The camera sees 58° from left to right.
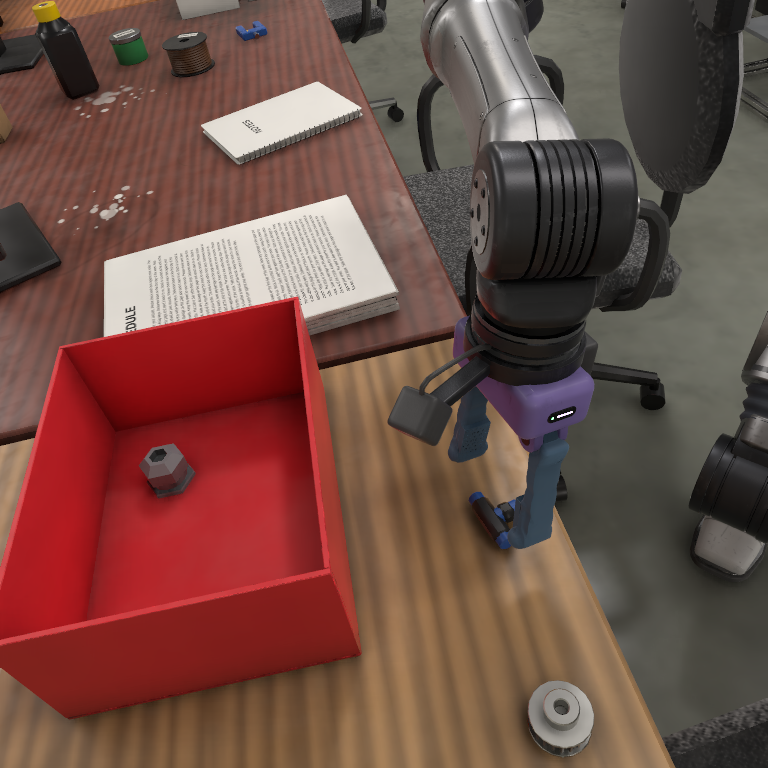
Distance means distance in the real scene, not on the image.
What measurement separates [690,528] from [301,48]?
1162 mm

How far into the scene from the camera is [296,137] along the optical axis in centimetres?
101.2

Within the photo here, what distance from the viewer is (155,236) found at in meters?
0.882

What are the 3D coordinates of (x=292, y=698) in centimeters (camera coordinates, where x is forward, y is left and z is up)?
(44.9, 6.0, -20.5)

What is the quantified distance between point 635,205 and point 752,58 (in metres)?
2.920

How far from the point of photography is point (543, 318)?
1.173 ft

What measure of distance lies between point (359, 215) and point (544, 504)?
52.0 cm

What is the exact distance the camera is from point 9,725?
0.462 m

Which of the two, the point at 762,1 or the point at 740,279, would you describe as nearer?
the point at 740,279

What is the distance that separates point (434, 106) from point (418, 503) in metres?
2.508

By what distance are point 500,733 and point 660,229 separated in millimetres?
770

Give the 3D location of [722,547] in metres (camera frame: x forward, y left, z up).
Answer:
(1.218, -0.597, -0.289)

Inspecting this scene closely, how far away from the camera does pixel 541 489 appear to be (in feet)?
1.398

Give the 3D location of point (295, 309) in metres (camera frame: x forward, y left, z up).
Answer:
(0.557, 0.071, 0.060)

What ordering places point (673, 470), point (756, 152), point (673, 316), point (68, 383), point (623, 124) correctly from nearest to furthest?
point (68, 383)
point (673, 470)
point (673, 316)
point (756, 152)
point (623, 124)

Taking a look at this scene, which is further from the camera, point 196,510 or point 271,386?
point 271,386

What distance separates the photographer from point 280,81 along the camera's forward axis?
3.902 ft

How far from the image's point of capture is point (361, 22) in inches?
84.10

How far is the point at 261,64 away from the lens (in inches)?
49.55

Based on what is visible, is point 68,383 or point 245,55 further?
point 245,55

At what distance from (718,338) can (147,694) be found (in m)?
1.558

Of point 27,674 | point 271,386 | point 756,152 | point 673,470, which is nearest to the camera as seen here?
point 27,674

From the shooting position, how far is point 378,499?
55.0 cm
